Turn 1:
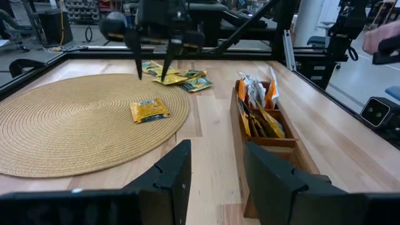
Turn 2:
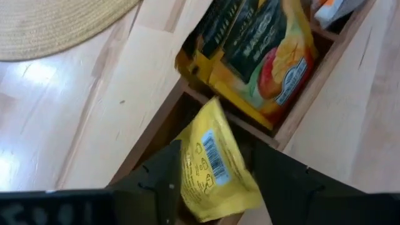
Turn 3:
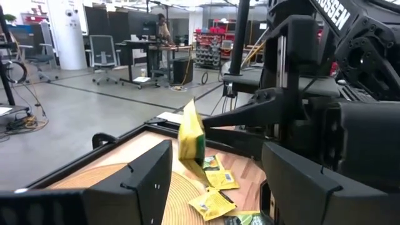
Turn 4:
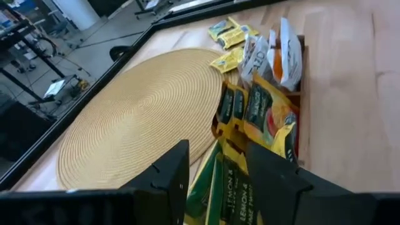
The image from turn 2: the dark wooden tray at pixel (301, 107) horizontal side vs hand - Right
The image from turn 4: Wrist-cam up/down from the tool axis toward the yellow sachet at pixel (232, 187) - Down
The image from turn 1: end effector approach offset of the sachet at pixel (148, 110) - 20.6cm
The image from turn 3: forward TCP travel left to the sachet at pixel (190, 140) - 1.1cm
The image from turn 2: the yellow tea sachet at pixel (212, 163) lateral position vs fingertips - Left by 0.5cm
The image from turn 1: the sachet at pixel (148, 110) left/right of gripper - Left
